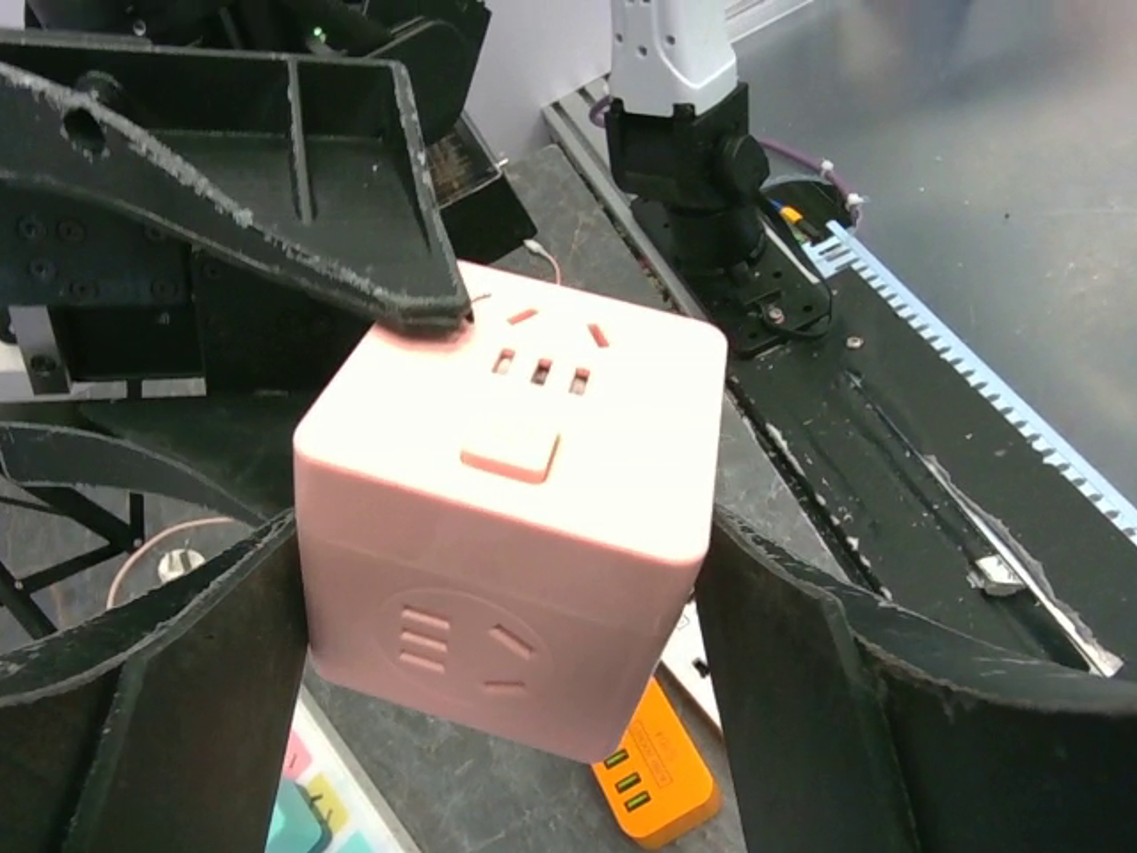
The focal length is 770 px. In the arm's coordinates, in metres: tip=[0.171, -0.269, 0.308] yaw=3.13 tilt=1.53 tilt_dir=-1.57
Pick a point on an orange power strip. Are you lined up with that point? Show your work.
Orange power strip: at (652, 777)
Where the gripper would land if lowered vertically: (506, 524)
Offset right in the picture ≈ -0.041 m (measured parallel to the ground, though from here the point appears right of the landing spot)
Offset up in the picture ≈ 0.014 m (measured parallel to the ground, though from here the point appears below the landing spot)
Picture right, in the arm's axes = (cos(yaw), sin(yaw)) = (cos(3.13), sin(3.13)) = (-1.000, 0.012)
Picture up, in the arm's axes = (-sin(yaw), cos(yaw)) = (-0.012, -1.000)
Move = offset right × picture right + offset up × picture up = -0.041 × (-1.000, 0.012) + 0.014 × (-0.012, -1.000) = (0.041, -0.014) m
Target = tip + move = (0.171, -0.269) + (0.041, -0.014) = (0.212, -0.283) m
Distance to move = √(0.041² + (-0.014)²) = 0.043 m
Lined up (within 0.02 m)? 0.043 ≥ 0.02, so no
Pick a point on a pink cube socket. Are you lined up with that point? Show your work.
Pink cube socket: at (507, 445)
Where the gripper would land if lowered vertically: (506, 524)
Offset right in the picture ≈ 0.018 m
Offset up in the picture ≈ -0.013 m (measured parallel to the ground, though from here the point appears above the landing spot)
Picture right, in the arm's axes = (cos(yaw), sin(yaw)) = (cos(3.13), sin(3.13)) = (-1.000, 0.012)
Picture up, in the arm's axes = (-sin(yaw), cos(yaw)) = (-0.012, -1.000)
Move = offset right × picture right + offset up × picture up = 0.018 × (-1.000, 0.012) + (-0.013) × (-0.012, -1.000) = (-0.018, 0.013) m
Target = tip + move = (0.171, -0.269) + (-0.018, 0.013) = (0.153, -0.256) m
Distance to move = √((-0.018)² + 0.013²) = 0.022 m
Lined up (within 0.02 m)? 0.022 ≥ 0.02, so no
